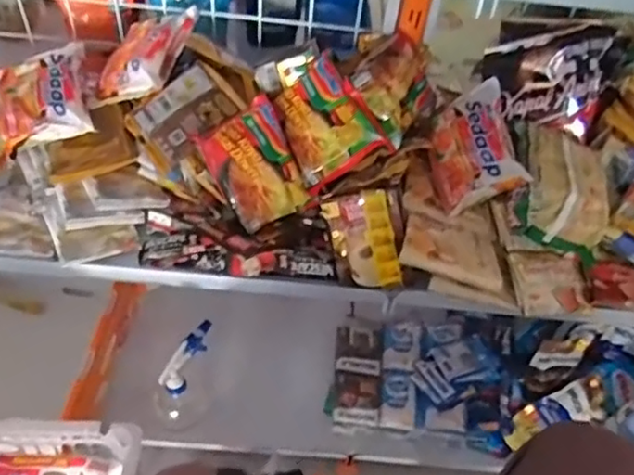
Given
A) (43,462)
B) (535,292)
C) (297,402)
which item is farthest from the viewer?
(297,402)

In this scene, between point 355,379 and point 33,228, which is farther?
point 355,379

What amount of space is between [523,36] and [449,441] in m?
0.618

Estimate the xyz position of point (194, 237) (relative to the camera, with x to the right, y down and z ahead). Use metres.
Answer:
(-0.143, -0.001, 0.714)

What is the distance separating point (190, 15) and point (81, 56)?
0.144 m

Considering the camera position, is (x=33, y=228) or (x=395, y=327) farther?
(x=395, y=327)

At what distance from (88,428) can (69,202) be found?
25.6 cm

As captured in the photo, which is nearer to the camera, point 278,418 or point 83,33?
point 83,33

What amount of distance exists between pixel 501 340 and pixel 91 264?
2.313 feet

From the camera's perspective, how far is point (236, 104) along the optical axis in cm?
72.2

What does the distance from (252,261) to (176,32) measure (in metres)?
0.294

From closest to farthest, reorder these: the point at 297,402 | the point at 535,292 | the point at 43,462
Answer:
1. the point at 43,462
2. the point at 535,292
3. the point at 297,402

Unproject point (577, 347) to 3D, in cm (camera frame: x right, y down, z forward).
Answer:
(40.7, 17.2, 95.5)

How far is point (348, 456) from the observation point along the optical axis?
98.4cm

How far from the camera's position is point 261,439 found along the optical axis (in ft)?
3.344

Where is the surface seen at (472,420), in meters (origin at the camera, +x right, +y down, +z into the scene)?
(0.255, 0.300, 1.003)

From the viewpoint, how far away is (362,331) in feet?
3.549

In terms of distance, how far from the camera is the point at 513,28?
0.750 metres

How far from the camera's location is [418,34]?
758 millimetres

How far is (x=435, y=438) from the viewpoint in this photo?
3.225ft

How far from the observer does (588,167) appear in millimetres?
725

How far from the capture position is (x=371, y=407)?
39.03 inches

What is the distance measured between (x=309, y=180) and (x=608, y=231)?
1.149ft
